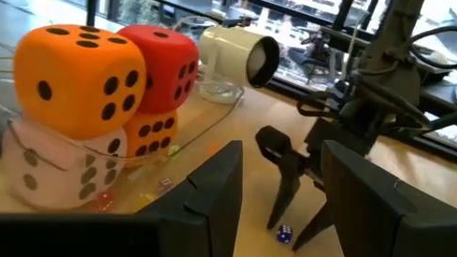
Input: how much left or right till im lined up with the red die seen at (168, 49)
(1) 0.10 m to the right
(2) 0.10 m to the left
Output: 2
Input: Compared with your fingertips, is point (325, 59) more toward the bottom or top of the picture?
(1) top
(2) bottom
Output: 1
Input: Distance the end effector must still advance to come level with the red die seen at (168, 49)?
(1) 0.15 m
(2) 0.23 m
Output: 2
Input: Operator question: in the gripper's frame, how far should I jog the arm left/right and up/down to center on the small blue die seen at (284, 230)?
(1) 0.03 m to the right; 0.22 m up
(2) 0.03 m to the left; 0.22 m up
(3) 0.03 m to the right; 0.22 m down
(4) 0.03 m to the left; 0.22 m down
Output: 3
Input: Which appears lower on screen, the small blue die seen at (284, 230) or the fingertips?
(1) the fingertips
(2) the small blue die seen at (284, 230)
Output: 2
